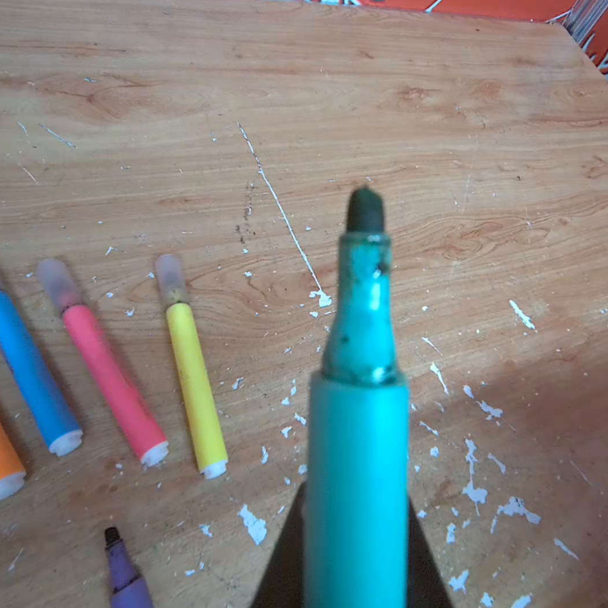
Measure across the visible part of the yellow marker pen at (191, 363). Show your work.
True span ≈ 13.7 cm
Edge pixels: (167, 254), (216, 477)
Span in the image = √((216 − 167)² + (477 − 254)²) = 228 px
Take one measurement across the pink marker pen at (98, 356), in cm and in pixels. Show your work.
True span ≈ 13.7 cm
Edge pixels: (43, 261), (160, 461)
Span in the image = √((160 − 43)² + (461 − 261)²) = 232 px
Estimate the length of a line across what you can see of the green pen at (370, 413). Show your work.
True span ≈ 1.4 cm
Edge pixels: (310, 413), (408, 413)
Span in the image = 408 − 310 = 98 px
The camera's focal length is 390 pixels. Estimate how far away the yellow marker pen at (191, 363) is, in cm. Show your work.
Distance from the camera = focal length × true span ÷ span in the image = 390 × 13.7 ÷ 228 = 23.4 cm
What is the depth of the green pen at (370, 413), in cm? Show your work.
Distance from the camera = focal length × true span ÷ span in the image = 390 × 1.4 ÷ 98 = 5.6 cm
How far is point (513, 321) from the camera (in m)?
0.33
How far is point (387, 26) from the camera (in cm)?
49.2
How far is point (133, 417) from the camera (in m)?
0.21
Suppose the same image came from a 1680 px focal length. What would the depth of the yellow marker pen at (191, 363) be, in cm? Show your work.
Distance from the camera = focal length × true span ÷ span in the image = 1680 × 13.7 ÷ 228 = 100.9 cm
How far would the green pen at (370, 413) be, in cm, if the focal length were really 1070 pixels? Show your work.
Distance from the camera = focal length × true span ÷ span in the image = 1070 × 1.4 ÷ 98 = 15.3 cm
